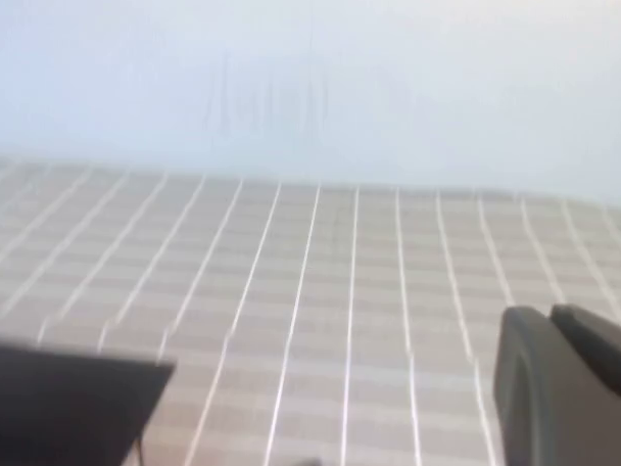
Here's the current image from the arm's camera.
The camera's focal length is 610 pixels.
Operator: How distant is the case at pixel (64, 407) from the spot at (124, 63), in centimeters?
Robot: 47.8 cm
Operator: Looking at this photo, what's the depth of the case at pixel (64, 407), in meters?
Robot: 0.362 m
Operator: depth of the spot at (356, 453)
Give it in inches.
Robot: 15.7 in
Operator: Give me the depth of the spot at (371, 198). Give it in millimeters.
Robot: 744 mm
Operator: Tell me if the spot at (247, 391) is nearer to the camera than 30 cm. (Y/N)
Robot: N
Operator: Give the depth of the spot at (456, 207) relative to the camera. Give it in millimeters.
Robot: 734 mm
